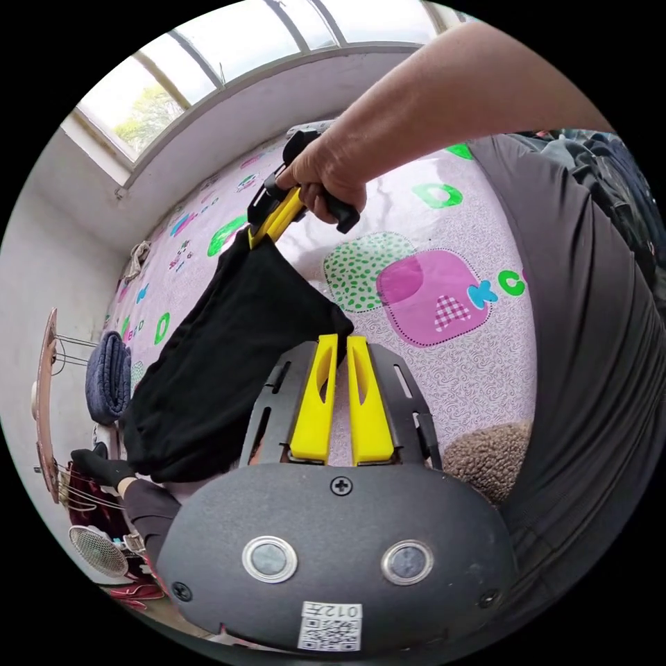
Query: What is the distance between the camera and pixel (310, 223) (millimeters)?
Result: 338
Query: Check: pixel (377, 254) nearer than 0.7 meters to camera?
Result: Yep
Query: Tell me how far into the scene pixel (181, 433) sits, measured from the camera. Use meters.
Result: 0.24
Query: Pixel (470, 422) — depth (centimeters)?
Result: 17
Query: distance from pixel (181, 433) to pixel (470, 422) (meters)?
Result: 0.42
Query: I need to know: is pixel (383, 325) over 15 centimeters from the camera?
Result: Yep
